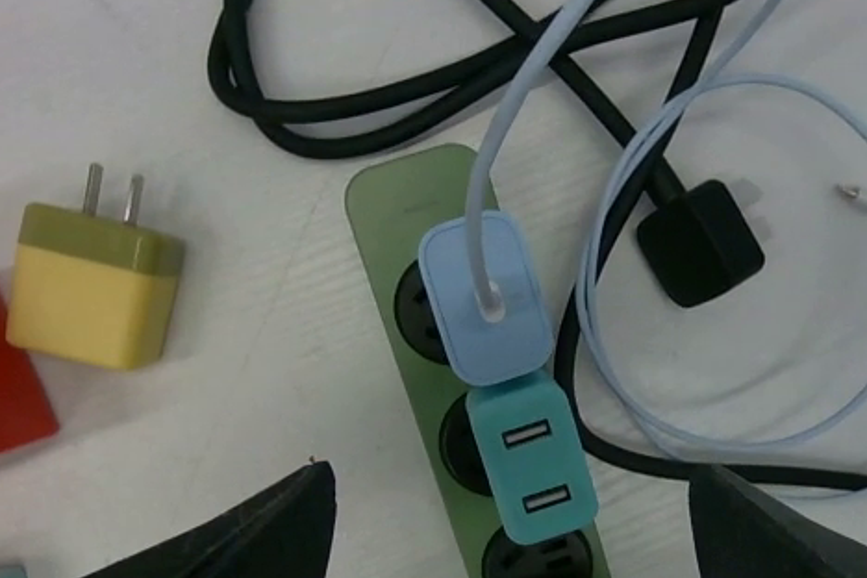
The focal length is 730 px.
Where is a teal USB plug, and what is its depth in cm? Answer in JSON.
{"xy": [523, 419], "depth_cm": 18.8}
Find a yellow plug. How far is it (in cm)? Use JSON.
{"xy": [93, 289], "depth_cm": 21.9}
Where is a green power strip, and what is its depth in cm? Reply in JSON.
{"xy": [402, 197], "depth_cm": 22.3}
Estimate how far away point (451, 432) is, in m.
0.230
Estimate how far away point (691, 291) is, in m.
0.244
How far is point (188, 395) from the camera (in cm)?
25.2
